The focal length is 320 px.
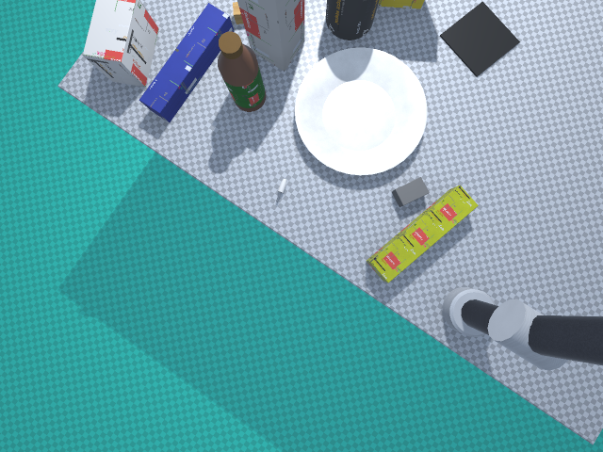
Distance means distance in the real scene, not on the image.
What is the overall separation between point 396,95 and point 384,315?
2.922 ft

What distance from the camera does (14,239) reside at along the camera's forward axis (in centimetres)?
126.1

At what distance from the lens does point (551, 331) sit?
1.038 ft

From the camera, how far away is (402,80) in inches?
21.20

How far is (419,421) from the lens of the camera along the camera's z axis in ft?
3.875

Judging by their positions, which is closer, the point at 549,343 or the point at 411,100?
the point at 549,343

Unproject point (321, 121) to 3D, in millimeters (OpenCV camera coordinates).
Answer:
(35, -181, 547)

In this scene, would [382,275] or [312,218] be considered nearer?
[382,275]

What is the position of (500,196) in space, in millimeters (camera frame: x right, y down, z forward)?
(337, -50, 536)

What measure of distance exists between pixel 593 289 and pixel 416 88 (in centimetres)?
44.1

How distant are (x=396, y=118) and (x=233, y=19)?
1.119 ft

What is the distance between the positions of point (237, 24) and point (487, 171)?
0.508 m

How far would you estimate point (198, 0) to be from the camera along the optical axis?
0.573 metres

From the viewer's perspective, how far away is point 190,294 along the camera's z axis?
48.51 inches

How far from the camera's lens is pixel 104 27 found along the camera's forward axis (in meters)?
0.490

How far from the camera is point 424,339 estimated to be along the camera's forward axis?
1.204 meters

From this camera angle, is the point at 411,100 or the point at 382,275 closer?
the point at 382,275
